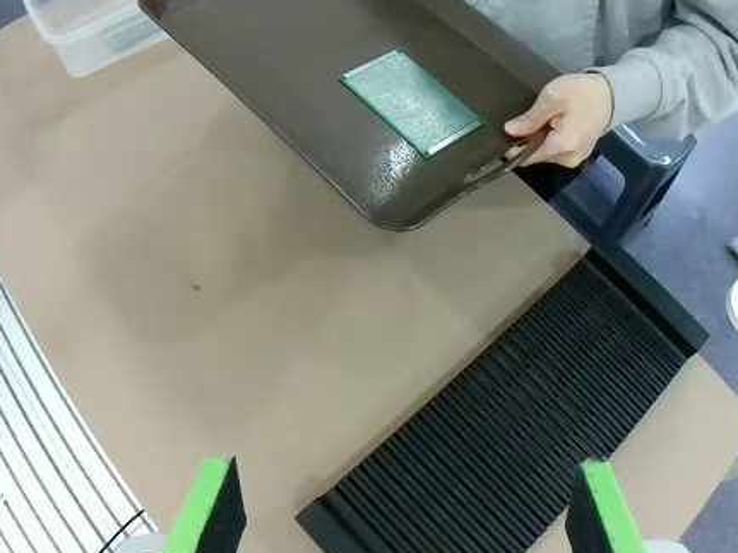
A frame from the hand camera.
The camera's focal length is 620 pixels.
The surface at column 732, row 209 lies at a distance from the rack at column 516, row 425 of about 68.6 inches.
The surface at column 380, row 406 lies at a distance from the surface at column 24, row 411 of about 18.8 inches.
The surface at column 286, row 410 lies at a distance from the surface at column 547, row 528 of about 11.6 inches.
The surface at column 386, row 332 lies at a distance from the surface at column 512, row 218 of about 9.0 inches.
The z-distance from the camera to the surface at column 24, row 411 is 28.1 inches.
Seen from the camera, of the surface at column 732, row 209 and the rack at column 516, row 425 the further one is the surface at column 732, row 209.
